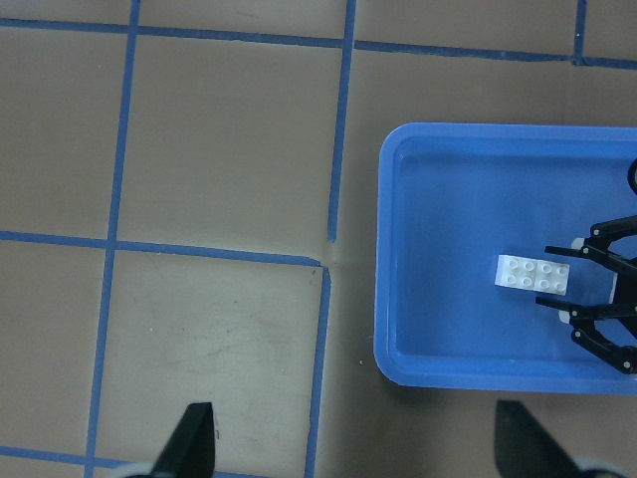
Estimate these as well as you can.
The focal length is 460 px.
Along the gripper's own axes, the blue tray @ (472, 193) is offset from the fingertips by 14.7 cm right, 7.0 cm up and 34.6 cm forward.
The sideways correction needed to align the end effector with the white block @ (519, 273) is 18.7 cm right.
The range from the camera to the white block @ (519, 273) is 47.1 cm.
